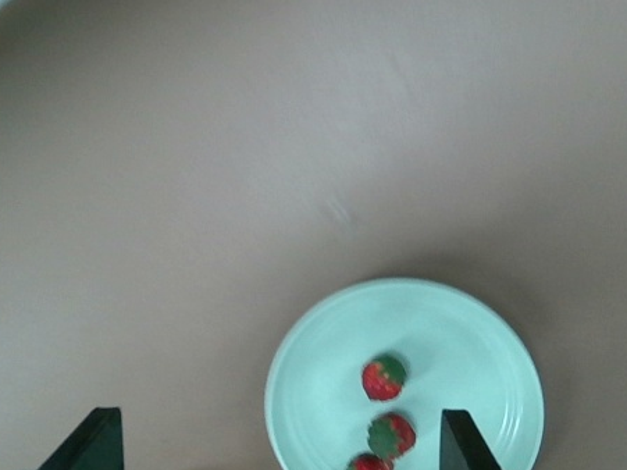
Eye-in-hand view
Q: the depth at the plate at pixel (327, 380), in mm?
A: From where the picture was taken, the plate at pixel (327, 380) is about 415 mm away.
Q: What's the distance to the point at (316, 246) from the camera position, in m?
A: Along the camera's viewing axis, the point at (316, 246) is 0.409 m out.
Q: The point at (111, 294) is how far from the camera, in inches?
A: The point at (111, 294) is at a depth of 17.2 in.
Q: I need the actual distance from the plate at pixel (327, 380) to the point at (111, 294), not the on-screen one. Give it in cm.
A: Between the plate at pixel (327, 380) and the point at (111, 294), the distance is 18.6 cm.
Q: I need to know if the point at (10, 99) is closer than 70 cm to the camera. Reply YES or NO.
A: YES
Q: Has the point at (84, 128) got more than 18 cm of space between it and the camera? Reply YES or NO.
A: YES
